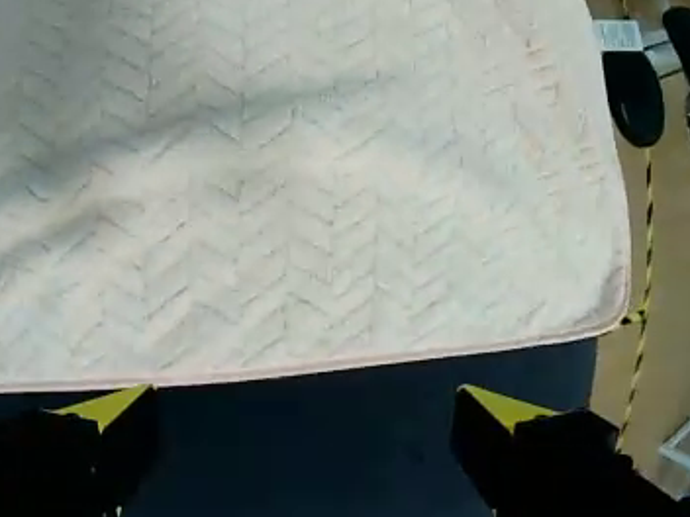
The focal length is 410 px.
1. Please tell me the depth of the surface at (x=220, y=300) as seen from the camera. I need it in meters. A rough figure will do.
approximately 0.21 meters
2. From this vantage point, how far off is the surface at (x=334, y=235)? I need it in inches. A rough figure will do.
approximately 9 inches
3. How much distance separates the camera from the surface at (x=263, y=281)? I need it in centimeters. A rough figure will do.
approximately 22 centimeters
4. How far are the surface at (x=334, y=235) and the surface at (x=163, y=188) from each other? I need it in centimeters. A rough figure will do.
approximately 9 centimeters
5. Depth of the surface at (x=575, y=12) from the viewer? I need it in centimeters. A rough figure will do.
approximately 27 centimeters
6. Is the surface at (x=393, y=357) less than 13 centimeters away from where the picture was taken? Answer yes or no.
no
